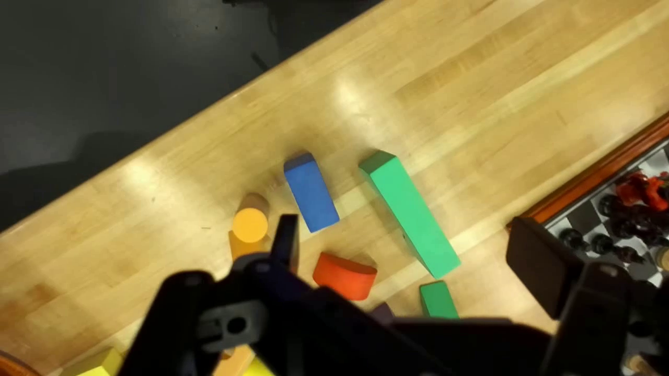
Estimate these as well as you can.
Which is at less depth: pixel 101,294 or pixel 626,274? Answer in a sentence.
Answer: Pixel 626,274 is nearer.
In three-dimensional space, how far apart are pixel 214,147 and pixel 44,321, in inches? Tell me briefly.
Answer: Close to 12.1 in.
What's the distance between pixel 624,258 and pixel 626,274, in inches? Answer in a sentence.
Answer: That's roughly 18.2 in.
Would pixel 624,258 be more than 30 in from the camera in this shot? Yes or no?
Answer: No
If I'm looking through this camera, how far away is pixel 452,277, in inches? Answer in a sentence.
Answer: It's roughly 21.0 in from the lens.
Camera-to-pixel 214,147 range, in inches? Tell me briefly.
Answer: 18.3 in, roughly.
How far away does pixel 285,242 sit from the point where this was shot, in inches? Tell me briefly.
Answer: Close to 5.1 in.
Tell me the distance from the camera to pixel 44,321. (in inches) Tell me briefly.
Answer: Roughly 18.9 in.
